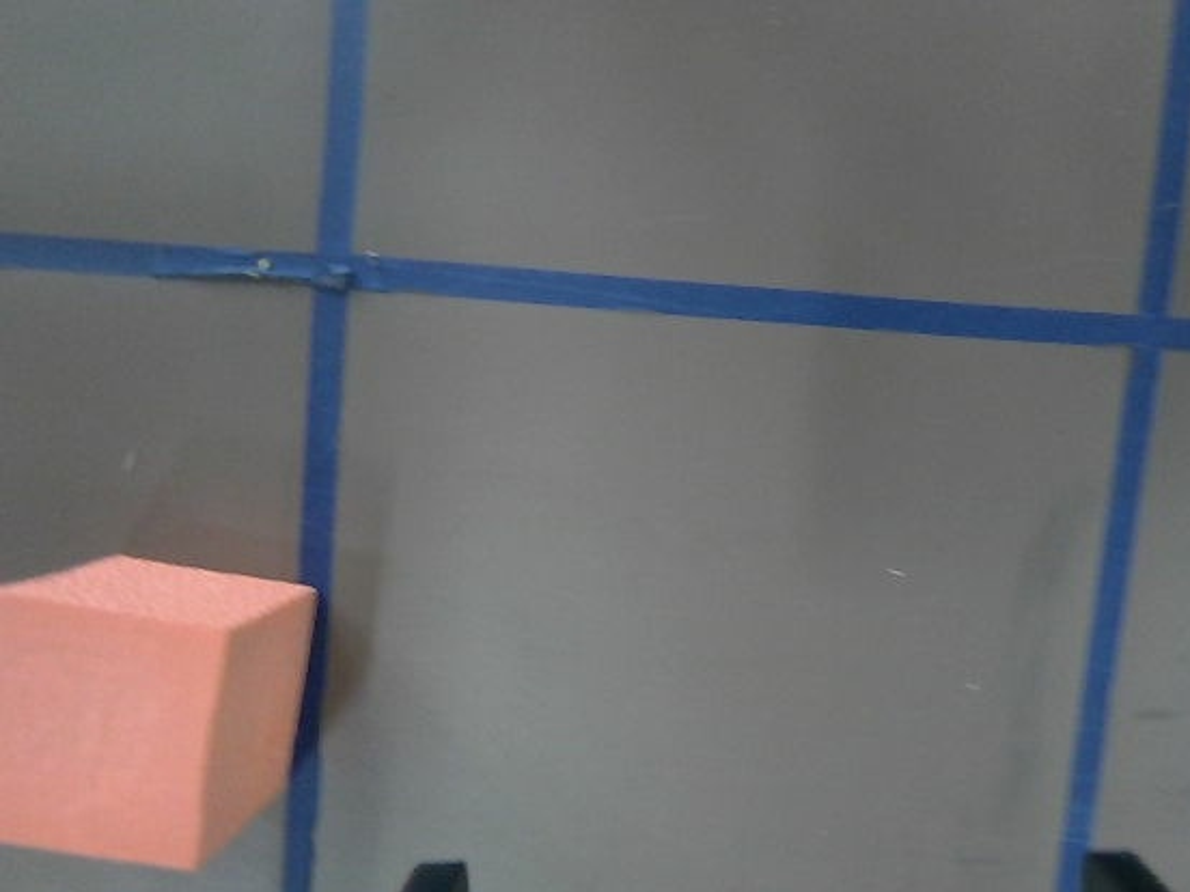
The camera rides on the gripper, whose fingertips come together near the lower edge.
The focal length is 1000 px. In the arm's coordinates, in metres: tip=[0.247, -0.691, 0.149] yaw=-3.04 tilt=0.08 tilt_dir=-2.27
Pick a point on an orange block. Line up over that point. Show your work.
Orange block: at (151, 677)
Where the gripper would land: (710, 686)
Gap right in the image: about -0.139 m
Gap up in the image: about 0.020 m
Image right, in the arm's axes = (cos(yaw), sin(yaw)) = (cos(-3.04), sin(-3.04)) = (-0.995, -0.101)
Image up, in the arm's axes = (-sin(yaw), cos(yaw)) = (0.101, -0.995)
Move = gap right * image right + gap up * image up = -0.139 * (-0.995, -0.101) + 0.020 * (0.101, -0.995) = (0.140, -0.006) m
New position = tip + move = (0.247, -0.691) + (0.140, -0.006) = (0.387, -0.697) m
Length of the move = sqrt(0.140^2 + (-0.006)^2) = 0.140 m
Already lined up (within 0.02 m)? 0.140 >= 0.02, so no
